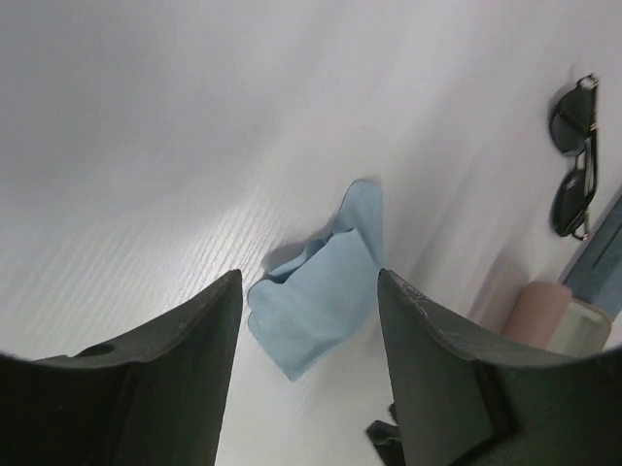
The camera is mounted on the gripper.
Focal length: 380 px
**Question:** How much farther off is the surface at (371, 99) than the surface at (173, 344)? Give it in mm.
**Answer:** 146 millimetres.

**Question:** Find the depth of the surface at (191, 328). Give it in mm.
**Answer:** 90 millimetres.

**Question:** What distance separates the surface at (379, 108) from the camera? Give it in mm.
**Answer:** 230 millimetres.

**Question:** Does the surface at (62, 64) or the surface at (233, 401) sit farther from the camera?
**Answer:** The surface at (233, 401).

**Question:** What's the distance to the surface at (87, 72) from the camera position? Give it in mm.
**Answer:** 156 millimetres.

